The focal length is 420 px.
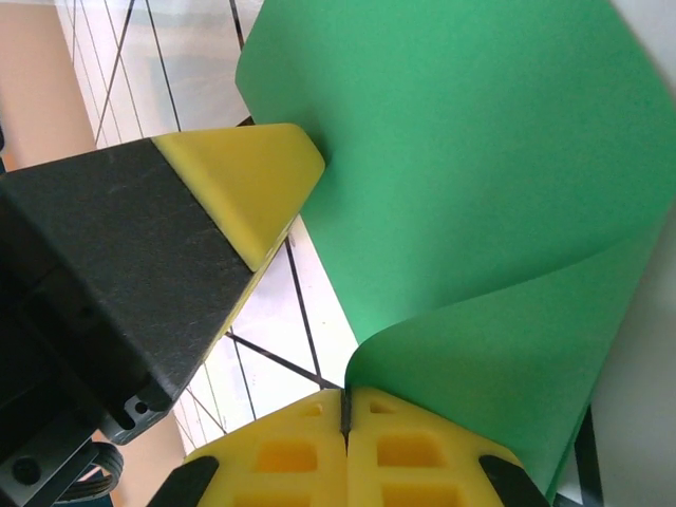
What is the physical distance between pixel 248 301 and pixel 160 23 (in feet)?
0.481

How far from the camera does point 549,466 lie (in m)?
0.075

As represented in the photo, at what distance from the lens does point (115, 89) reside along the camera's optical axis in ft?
1.132

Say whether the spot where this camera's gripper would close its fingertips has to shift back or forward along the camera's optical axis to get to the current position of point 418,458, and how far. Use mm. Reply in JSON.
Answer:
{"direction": "back", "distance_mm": 22}

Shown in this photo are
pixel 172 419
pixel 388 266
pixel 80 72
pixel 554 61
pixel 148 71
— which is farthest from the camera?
pixel 172 419

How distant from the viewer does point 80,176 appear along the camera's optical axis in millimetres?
84

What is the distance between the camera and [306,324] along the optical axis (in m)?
0.157

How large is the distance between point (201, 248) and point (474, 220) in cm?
5.7

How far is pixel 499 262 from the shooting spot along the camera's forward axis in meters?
0.079

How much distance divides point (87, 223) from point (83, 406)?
0.146 ft

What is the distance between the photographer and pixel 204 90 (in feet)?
0.591

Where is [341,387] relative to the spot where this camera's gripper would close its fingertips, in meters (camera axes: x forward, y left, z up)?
(0.054, 0.001, -0.011)

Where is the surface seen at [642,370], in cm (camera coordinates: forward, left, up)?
(6.3, -4.7, -1.7)

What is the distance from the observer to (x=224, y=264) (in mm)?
90

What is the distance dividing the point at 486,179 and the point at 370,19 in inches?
1.74

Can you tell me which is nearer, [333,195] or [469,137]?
[469,137]

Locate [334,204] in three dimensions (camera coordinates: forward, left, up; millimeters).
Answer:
(120, 1, 15)

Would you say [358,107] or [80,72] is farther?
[80,72]

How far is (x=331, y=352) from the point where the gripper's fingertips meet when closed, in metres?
0.054

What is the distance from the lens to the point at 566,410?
0.231 feet

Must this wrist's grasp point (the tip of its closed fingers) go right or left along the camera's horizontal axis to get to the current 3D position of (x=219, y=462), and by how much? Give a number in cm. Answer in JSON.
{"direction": "left", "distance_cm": 2.0}

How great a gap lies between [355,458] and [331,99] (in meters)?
0.085

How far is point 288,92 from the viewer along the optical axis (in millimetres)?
124

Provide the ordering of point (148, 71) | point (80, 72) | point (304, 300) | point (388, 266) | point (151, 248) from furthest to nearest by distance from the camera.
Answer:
point (80, 72) → point (148, 71) → point (304, 300) → point (388, 266) → point (151, 248)

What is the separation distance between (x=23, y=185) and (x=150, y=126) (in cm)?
22.0

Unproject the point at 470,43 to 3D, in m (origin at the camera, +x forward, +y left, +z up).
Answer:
(0.072, -0.023, 0.037)

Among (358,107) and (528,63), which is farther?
(358,107)
